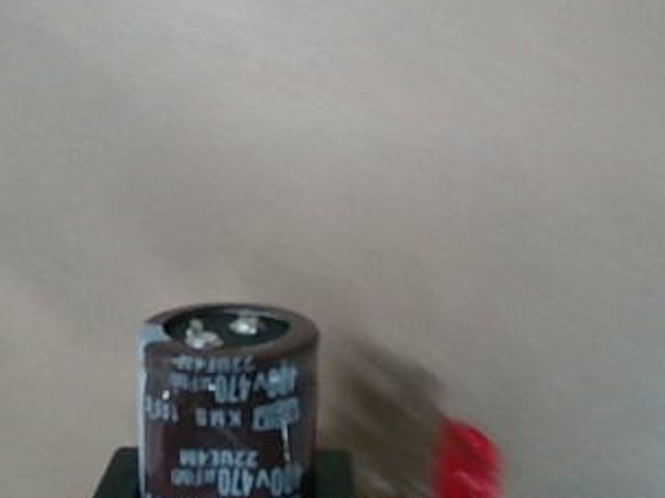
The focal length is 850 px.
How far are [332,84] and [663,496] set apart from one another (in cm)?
14.0

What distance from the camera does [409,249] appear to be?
22.6 cm

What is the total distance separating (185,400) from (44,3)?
0.443ft

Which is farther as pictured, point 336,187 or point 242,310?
point 336,187

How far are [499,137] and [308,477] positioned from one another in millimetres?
113

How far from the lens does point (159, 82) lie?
0.725ft

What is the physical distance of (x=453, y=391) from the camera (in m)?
0.232

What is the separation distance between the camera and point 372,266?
0.227 metres

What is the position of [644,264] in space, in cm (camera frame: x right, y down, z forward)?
(8.0, 0.4, 22.5)

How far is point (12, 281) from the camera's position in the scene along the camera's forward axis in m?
0.230

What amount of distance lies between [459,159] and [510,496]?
9.2cm

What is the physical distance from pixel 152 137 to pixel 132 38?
2.6 cm

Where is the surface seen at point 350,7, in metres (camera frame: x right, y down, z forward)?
(0.004, -0.062, 0.217)

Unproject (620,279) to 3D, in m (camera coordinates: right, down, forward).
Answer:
(0.074, 0.008, 0.225)

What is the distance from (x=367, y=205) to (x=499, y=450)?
2.95 inches

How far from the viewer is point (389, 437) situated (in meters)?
0.234

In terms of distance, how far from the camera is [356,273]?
227 millimetres

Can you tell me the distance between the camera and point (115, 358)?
23.3 cm

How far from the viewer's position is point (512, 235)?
22.5 centimetres

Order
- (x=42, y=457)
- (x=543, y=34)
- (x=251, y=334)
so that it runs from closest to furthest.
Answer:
(x=251, y=334) < (x=543, y=34) < (x=42, y=457)

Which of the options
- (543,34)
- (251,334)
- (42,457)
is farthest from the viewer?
(42,457)

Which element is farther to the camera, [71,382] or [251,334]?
[71,382]

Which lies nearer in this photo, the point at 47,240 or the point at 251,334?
the point at 251,334
